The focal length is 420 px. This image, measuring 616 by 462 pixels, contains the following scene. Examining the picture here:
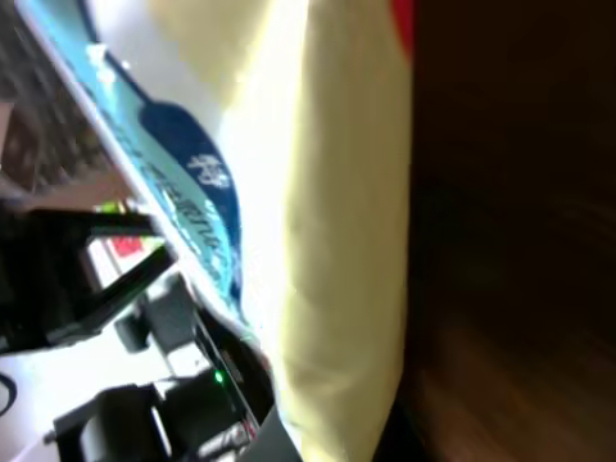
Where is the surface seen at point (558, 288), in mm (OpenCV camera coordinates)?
(39, 9, 61)

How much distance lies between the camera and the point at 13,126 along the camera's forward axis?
23.2 cm

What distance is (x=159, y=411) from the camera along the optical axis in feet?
1.242

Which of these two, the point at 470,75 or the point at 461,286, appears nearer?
the point at 470,75

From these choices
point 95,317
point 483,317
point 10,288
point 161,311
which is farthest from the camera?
point 161,311

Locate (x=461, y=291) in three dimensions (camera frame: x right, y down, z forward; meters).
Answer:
(0.031, 0.012, 0.082)

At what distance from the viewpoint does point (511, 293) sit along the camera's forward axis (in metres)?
0.070

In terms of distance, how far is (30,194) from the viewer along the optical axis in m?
0.251

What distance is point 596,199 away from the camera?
2.00 inches

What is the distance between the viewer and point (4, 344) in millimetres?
180

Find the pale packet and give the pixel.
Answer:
(317, 191)

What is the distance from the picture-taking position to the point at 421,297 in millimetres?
96

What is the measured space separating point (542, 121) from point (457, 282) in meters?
0.038

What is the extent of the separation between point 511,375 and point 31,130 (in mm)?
279

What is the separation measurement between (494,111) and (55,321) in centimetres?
21.6

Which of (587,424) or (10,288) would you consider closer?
(587,424)

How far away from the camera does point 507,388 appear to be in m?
0.081

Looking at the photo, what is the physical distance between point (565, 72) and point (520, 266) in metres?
0.031
